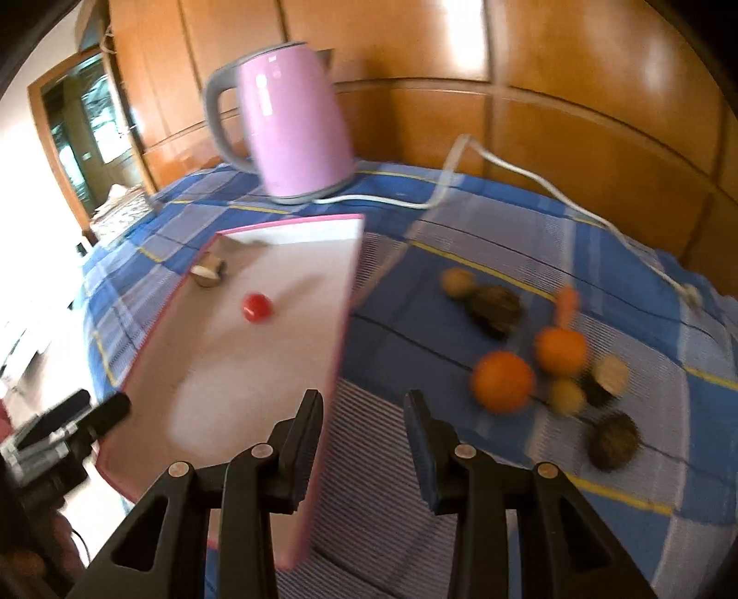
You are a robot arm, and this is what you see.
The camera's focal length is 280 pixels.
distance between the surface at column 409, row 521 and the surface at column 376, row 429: 2.4 inches
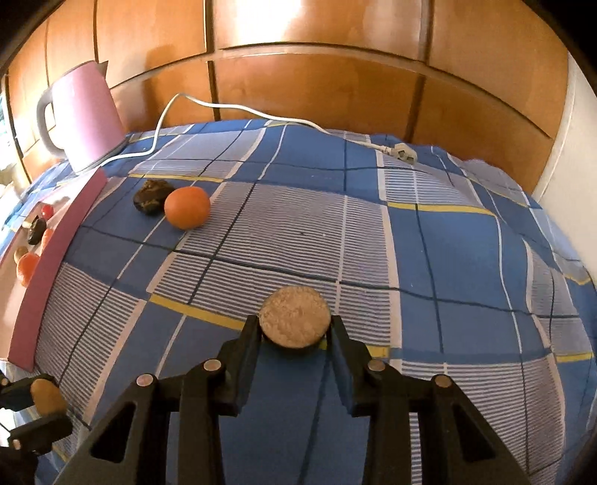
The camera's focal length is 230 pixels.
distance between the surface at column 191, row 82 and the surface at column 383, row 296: 19.9 inches
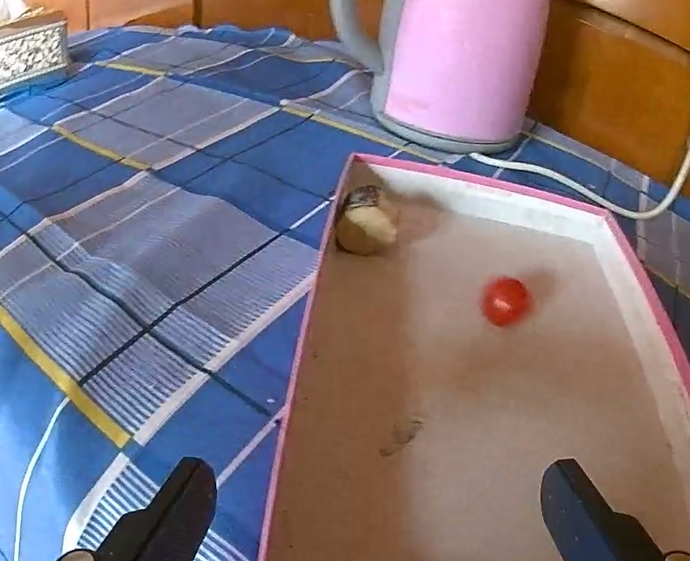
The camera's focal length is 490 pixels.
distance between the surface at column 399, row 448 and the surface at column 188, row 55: 22.9 inches
